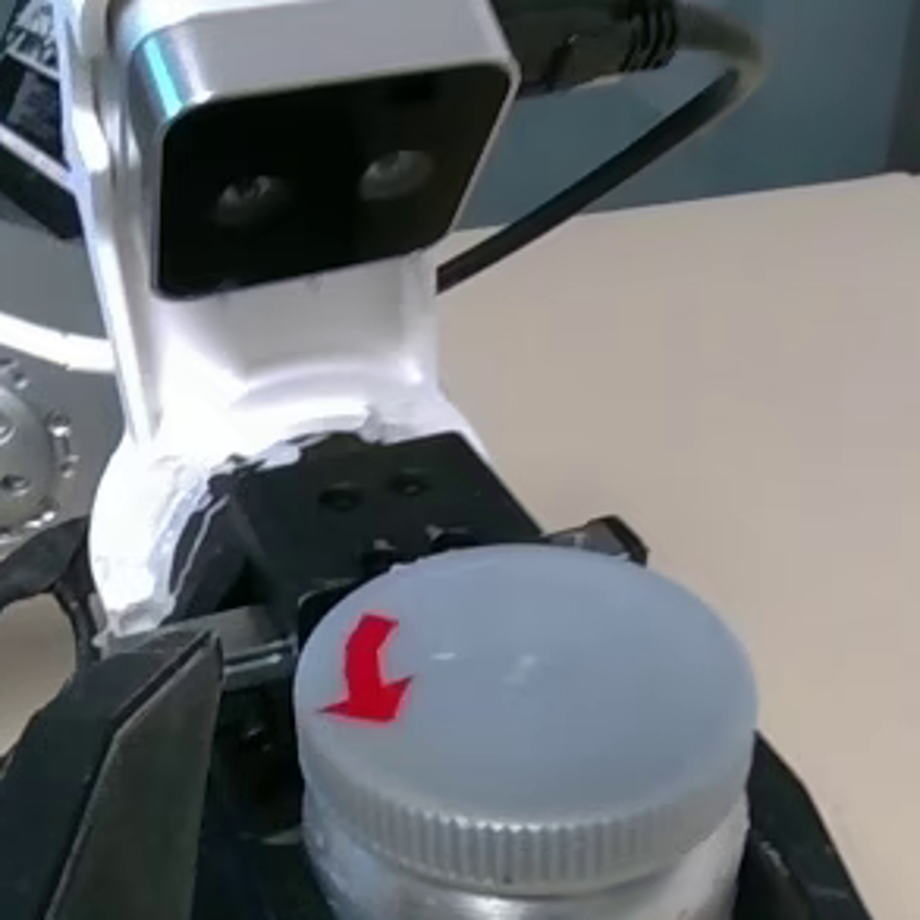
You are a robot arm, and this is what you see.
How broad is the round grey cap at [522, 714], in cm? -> 5.2
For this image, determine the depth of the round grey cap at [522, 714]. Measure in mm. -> 139
